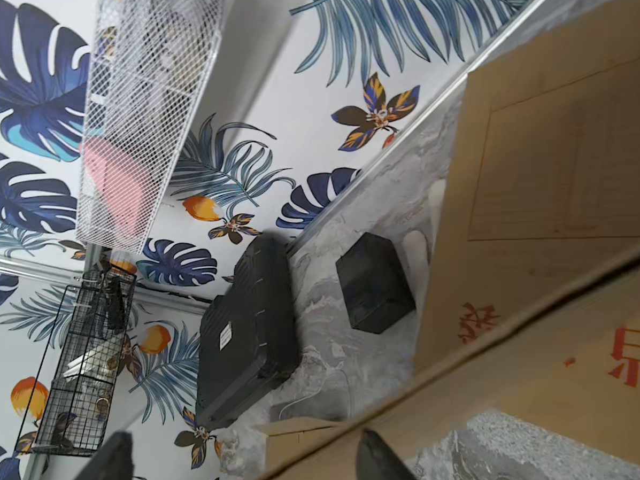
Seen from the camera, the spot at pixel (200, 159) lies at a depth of 59.7 centimeters.
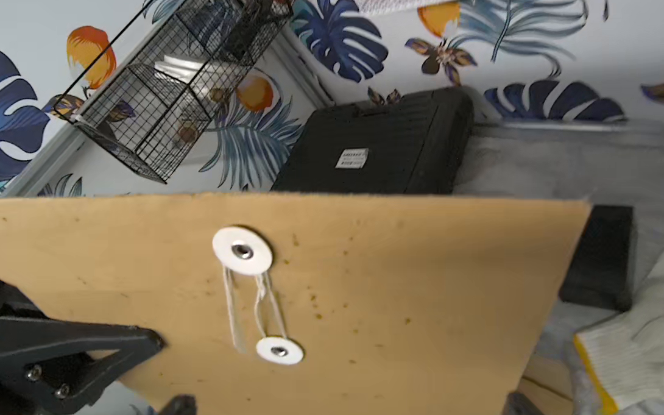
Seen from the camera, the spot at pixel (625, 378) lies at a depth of 39.9 centimeters.
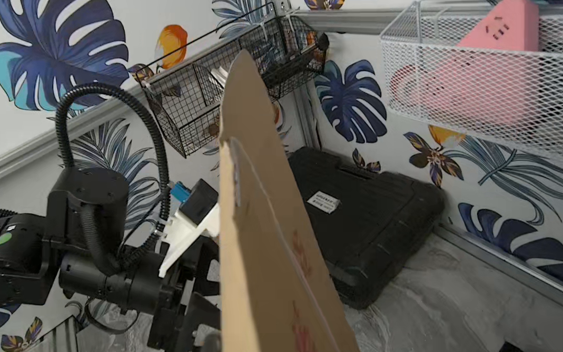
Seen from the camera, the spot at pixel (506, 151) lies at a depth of 61.2 centimeters.
